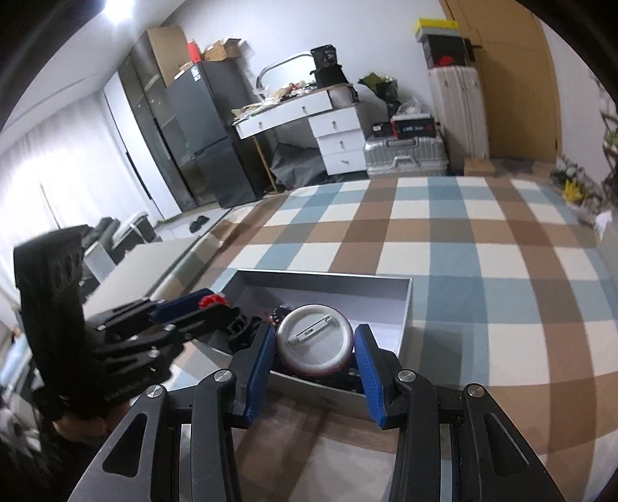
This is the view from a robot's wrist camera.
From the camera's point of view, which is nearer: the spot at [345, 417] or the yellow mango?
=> yellow mango not found
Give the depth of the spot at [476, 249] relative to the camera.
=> around 248 mm
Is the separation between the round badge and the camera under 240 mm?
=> yes
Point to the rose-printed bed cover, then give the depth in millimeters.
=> no rose-printed bed cover visible
